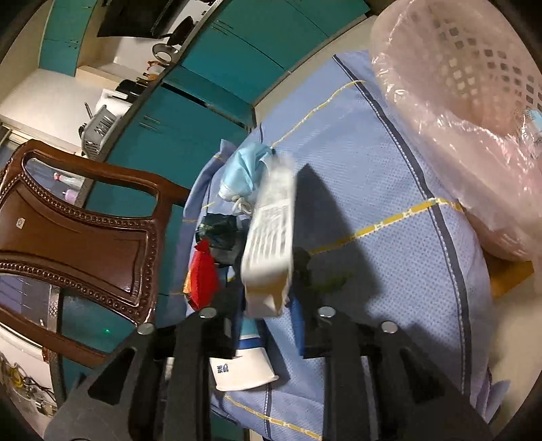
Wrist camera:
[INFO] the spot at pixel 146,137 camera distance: 0.797 meters
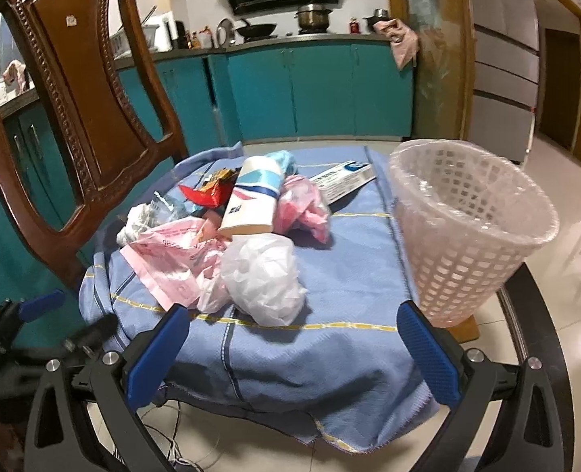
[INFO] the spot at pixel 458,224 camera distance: 0.206 meters
